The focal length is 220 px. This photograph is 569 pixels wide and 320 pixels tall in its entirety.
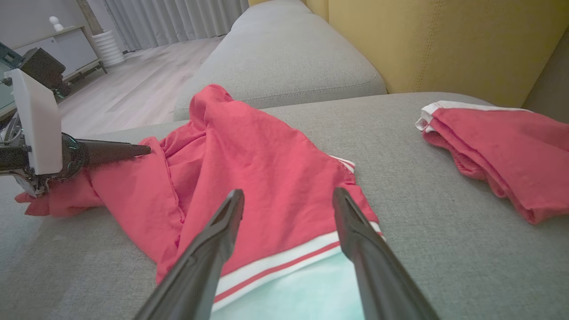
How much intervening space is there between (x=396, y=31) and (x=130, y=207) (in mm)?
617

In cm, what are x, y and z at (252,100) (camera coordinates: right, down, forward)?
(-7.8, -18.5, 52.3)

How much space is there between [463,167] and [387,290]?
213 millimetres

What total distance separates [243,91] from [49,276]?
468 millimetres

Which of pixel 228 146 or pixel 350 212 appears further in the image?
pixel 228 146

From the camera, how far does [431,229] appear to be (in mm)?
184

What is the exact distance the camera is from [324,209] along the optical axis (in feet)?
0.674

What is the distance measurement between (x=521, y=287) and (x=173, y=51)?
339.4 centimetres

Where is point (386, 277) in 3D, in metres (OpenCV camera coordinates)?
(0.031, 0.031, 0.067)

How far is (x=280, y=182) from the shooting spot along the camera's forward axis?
0.228 m

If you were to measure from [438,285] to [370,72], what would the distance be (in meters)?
0.523

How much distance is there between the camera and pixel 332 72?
1.743ft

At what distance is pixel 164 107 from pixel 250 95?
1144 mm

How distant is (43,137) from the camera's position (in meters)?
0.188

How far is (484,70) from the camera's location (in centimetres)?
43.5

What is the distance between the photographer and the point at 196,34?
2971 mm

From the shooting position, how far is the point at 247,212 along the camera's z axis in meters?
0.209

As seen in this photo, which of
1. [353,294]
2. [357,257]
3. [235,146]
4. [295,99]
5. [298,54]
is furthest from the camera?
[298,54]

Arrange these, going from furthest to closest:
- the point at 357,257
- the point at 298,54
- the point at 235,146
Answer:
1. the point at 298,54
2. the point at 235,146
3. the point at 357,257

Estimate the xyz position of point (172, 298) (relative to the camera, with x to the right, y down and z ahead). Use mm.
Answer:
(-34, 36, 65)

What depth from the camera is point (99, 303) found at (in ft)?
0.584

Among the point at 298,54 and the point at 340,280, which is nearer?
the point at 340,280
